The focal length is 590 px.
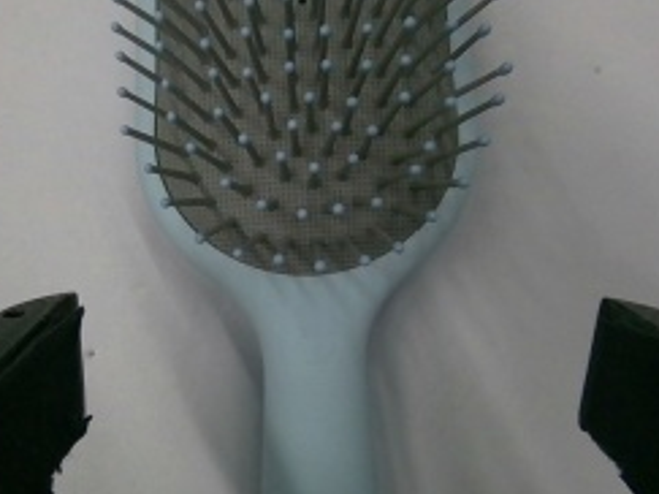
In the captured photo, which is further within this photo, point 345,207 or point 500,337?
point 500,337

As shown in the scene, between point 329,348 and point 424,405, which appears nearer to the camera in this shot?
point 329,348

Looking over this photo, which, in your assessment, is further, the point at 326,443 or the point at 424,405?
the point at 424,405

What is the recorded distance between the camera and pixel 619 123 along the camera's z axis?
0.480ft

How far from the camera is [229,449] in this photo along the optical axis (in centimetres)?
12.9

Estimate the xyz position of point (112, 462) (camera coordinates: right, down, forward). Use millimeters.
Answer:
(-49, 49, 127)

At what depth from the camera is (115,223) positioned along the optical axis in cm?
13.6

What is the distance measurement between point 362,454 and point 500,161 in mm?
81

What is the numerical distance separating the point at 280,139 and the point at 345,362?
3.8 cm

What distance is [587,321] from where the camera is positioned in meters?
0.138

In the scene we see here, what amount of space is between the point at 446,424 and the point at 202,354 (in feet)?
0.187

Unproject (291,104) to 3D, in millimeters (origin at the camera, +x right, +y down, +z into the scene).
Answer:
(-6, -23, 96)

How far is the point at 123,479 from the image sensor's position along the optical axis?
0.127 m

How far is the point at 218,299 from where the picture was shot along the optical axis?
13.4 cm

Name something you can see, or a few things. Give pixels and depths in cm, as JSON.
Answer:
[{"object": "handle", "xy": [315, 451], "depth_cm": 9.1}]

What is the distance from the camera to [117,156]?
0.139 metres

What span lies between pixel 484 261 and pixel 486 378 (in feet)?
0.087

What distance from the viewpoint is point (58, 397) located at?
78 millimetres
